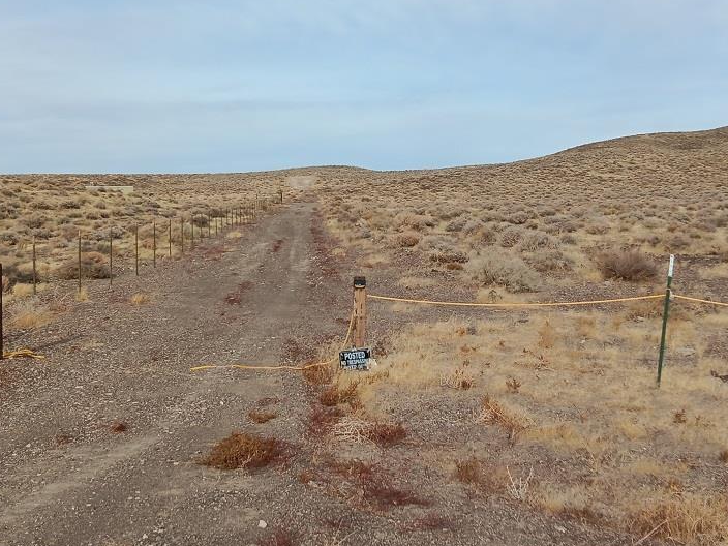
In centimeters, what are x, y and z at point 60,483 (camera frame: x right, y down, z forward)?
(-300, 207, 684)

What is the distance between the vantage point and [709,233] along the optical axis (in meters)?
25.9

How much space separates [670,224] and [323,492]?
25.2 metres

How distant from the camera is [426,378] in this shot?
33.3 feet

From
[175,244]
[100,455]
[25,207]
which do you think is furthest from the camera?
[25,207]

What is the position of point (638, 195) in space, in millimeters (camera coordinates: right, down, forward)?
(19491, -5516, 48185)

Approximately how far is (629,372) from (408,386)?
3619mm

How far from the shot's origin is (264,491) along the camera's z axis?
6.65m

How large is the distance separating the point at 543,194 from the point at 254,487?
48666 millimetres

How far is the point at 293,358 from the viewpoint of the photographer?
11819mm

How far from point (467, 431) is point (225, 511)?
3.26m

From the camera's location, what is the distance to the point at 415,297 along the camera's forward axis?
17362 mm

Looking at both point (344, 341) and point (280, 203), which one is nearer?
point (344, 341)

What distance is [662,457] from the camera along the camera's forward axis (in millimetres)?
7672

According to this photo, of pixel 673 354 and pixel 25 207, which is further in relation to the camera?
pixel 25 207

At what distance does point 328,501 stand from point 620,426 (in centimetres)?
403

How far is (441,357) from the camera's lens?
11479mm

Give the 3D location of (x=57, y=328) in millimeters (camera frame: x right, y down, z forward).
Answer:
(-6094, 1084, 13565)

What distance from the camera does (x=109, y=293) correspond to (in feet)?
56.8

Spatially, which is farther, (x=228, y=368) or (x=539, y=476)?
(x=228, y=368)

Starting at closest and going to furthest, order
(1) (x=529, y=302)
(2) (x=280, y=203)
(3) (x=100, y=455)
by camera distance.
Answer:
(3) (x=100, y=455), (1) (x=529, y=302), (2) (x=280, y=203)

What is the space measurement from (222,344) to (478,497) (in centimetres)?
716

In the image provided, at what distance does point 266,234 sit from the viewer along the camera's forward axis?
109 ft
